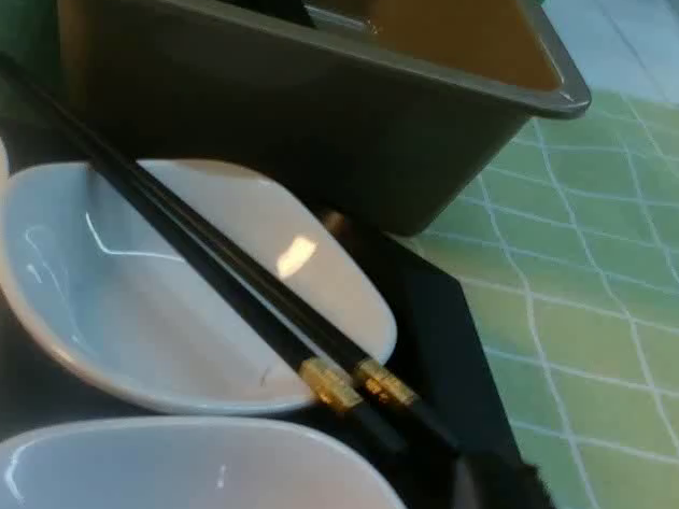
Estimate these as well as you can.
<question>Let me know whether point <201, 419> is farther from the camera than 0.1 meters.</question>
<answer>Yes.</answer>
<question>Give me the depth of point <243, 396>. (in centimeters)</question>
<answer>The camera is 31.0 centimeters from point <243, 396>.</answer>
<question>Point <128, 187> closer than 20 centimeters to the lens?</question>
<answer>No.</answer>
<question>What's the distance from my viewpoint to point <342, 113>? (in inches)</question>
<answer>Looks like 14.4 inches.</answer>
